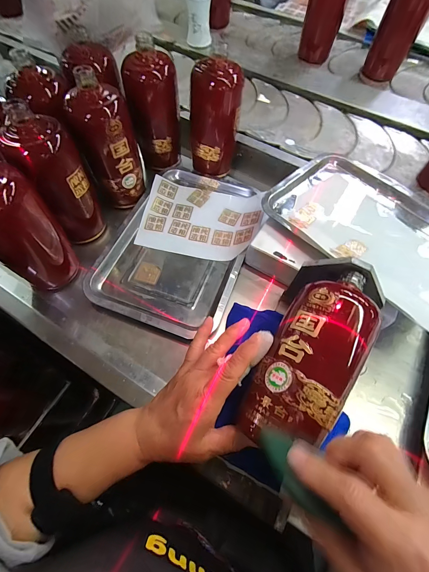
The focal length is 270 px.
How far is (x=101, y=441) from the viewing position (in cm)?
25.0

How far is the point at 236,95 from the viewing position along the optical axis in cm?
41.7

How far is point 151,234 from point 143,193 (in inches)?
3.35

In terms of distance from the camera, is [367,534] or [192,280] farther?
[192,280]

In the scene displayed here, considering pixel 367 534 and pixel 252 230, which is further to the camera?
pixel 252 230

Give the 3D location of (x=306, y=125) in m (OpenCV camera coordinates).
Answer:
(0.188, -0.329, 0.556)

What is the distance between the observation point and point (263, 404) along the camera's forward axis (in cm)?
22.9

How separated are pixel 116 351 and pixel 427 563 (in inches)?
12.84

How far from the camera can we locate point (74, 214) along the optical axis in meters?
0.394

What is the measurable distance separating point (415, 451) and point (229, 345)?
0.259 m

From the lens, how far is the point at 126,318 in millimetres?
368

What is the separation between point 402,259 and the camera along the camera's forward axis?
15.22 inches

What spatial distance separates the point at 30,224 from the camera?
317 mm

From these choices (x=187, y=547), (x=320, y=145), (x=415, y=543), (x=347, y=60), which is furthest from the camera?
(x=347, y=60)

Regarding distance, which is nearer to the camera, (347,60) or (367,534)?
(367,534)

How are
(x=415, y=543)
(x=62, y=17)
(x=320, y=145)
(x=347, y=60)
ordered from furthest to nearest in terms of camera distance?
(x=347, y=60) > (x=320, y=145) > (x=62, y=17) > (x=415, y=543)

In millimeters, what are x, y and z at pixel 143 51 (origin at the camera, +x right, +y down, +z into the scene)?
(-102, -336, 385)

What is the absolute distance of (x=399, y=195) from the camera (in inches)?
17.22

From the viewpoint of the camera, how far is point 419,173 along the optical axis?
500 millimetres

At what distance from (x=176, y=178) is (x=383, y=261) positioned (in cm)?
37.1

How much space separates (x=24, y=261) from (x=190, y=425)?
0.310 meters

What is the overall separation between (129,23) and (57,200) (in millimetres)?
299

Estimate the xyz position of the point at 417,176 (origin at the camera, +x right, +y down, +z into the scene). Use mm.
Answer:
(373, -200, 497)
